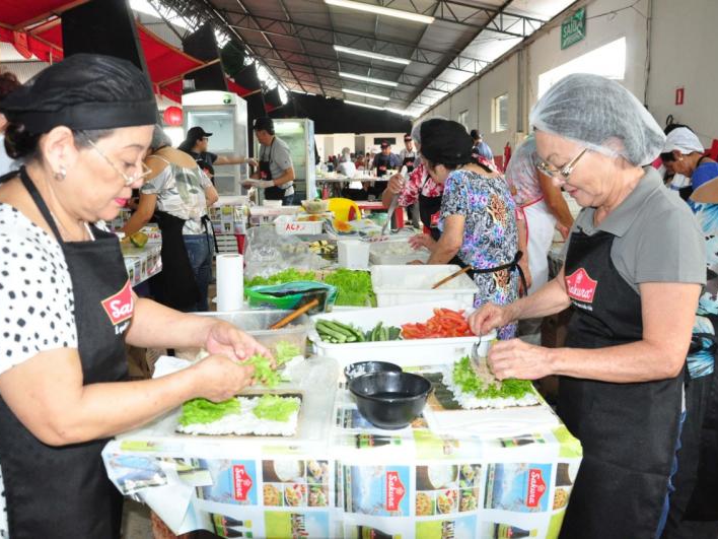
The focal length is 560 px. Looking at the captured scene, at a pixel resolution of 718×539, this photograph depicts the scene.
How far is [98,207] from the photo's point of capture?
1341 mm

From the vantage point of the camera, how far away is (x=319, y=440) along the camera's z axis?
1471 millimetres

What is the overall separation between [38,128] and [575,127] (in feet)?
4.79

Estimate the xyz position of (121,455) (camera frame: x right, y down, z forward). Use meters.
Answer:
(-0.61, 0.48, 1.43)

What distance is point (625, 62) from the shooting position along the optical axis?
937 centimetres

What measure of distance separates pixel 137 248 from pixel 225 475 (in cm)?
362

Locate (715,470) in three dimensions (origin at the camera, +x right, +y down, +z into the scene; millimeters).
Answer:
(1659, 935, 2681)

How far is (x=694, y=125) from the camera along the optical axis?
24.2ft

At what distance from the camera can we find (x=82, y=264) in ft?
4.41

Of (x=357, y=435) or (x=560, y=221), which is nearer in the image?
(x=357, y=435)

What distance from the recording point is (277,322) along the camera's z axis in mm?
2183

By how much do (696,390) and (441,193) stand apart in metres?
2.15

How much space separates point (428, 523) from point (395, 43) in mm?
15616

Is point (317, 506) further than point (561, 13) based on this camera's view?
No

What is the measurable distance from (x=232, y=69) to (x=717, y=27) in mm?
10721

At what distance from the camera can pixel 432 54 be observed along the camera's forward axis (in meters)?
16.7

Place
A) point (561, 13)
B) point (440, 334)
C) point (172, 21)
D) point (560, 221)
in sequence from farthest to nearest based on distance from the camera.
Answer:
point (172, 21) > point (561, 13) > point (560, 221) > point (440, 334)

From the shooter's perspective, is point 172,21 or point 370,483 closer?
point 370,483

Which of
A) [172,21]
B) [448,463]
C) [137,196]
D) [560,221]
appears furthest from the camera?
[172,21]

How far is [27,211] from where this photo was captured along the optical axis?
4.11 ft

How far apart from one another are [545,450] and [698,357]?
1.52 meters

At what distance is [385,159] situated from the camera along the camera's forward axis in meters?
15.8

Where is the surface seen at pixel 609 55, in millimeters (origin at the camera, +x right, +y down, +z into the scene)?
(4483, -3826, 10237)
